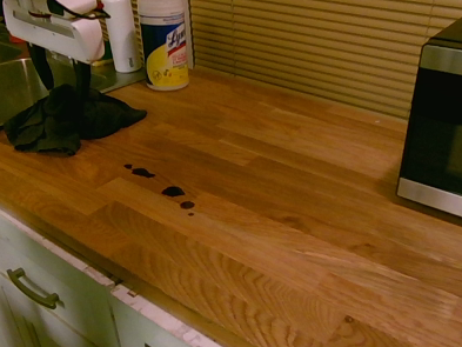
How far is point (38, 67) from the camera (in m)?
0.861
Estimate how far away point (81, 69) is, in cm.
81.1
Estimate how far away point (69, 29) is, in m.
0.755
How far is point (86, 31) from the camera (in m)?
0.742
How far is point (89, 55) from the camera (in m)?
0.763
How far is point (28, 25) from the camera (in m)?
0.797
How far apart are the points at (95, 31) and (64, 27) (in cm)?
5.3
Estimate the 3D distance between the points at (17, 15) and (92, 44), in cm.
16.4
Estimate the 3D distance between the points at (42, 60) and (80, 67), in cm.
10.2
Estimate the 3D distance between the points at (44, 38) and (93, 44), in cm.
10.4
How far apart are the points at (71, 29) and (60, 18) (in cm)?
2.5
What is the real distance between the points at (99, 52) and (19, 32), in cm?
16.8
